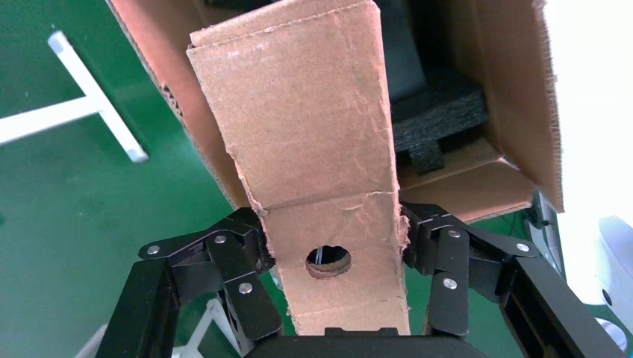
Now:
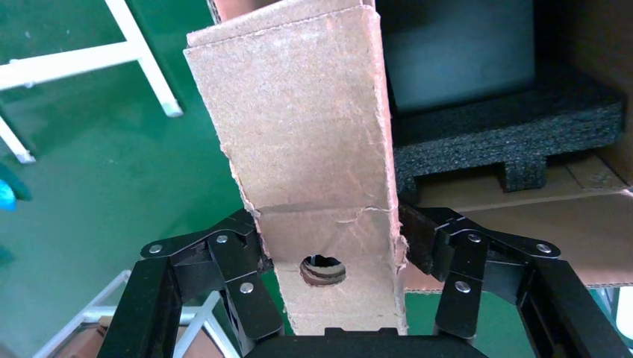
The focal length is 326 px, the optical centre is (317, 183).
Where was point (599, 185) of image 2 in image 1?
[480, 157]
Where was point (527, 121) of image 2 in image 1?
[416, 114]
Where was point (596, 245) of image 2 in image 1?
[472, 200]
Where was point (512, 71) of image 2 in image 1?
[409, 79]
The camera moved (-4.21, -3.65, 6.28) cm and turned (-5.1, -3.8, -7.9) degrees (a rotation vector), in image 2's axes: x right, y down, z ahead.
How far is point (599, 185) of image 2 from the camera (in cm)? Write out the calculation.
Match in image 1: (480, 157)
Lens distortion: small
With the camera's turn undone = (480, 157) rotated by (5.1, 3.8, 7.9) degrees = (514, 151)
Parallax in x = 514 - 599 = -85 px
Pixels from centre = 514 - 317 = 197 px
Depth = (focal length * move right - pixels from centre * move ahead) / parallax = (326 * (-4.21) - 197 * 6.28) / (-85) = (-1372.46 - 1237.16) / (-85) = -2609.62 / (-85) = 30.7 cm
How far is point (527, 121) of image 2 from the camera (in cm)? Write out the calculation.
Match in image 1: (416, 114)
Lens distortion: small
With the camera's turn undone = (416, 114) rotated by (5.1, 3.8, 7.9) degrees = (454, 98)
Parallax in x = 454 - 527 = -73 px
Pixels from centre = 454 - 317 = 137 px
Depth = (focal length * move right - pixels from centre * move ahead) / parallax = (326 * (-4.21) - 137 * 6.28) / (-73) = (-1372.46 - 860.36) / (-73) = -2232.82 / (-73) = 30.6 cm
